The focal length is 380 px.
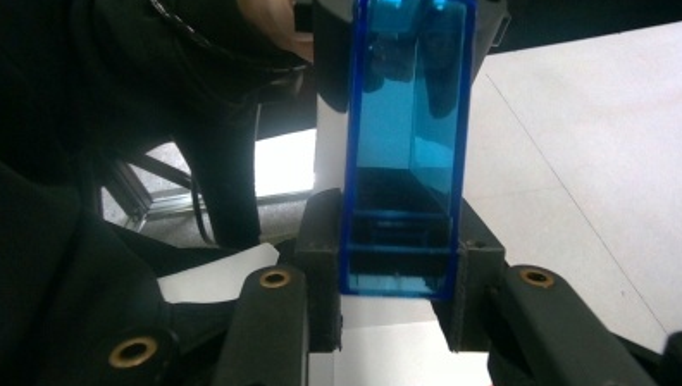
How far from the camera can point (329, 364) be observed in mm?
212

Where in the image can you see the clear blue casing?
(405, 164)

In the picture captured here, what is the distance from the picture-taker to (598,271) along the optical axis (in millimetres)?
223

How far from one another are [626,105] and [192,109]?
0.386m

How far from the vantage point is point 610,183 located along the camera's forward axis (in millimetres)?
273

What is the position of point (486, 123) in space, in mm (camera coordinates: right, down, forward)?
(140, -67, 355)

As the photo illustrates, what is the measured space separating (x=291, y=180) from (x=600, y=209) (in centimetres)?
121.7

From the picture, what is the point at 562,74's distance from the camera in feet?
1.297

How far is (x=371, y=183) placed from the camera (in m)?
0.076

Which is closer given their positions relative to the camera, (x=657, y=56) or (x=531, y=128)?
(x=531, y=128)

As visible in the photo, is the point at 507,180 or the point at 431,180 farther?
the point at 507,180

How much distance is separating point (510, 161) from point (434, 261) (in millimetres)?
269

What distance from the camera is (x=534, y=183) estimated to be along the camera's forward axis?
0.941 ft

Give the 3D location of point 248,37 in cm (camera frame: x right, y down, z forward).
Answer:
(-5.9, -10.1, 24.3)

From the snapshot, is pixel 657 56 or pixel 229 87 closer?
pixel 229 87

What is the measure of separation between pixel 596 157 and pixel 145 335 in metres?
0.338

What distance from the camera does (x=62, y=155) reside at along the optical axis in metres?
0.309

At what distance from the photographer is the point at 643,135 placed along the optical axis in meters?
0.305
